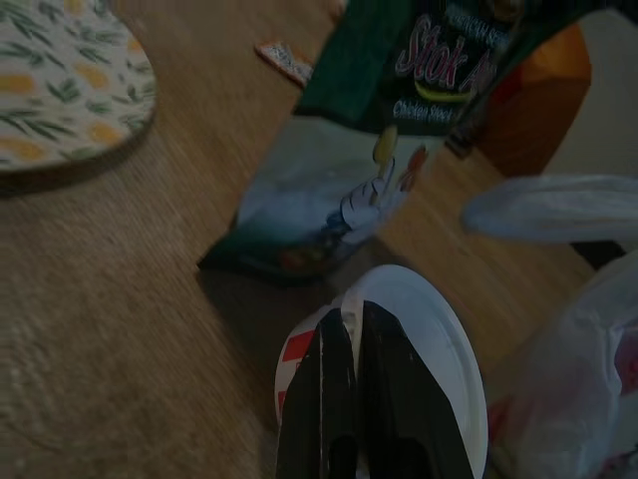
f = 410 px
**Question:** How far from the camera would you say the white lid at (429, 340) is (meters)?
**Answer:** 0.139 meters.

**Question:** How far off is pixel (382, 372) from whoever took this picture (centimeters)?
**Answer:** 7.4 centimeters.

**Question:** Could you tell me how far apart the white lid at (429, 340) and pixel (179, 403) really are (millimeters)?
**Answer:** 88 millimeters.

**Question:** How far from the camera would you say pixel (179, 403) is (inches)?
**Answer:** 5.4 inches.

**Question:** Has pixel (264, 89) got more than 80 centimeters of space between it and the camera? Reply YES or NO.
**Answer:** NO.

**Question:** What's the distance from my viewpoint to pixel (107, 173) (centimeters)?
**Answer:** 18.4 centimeters.

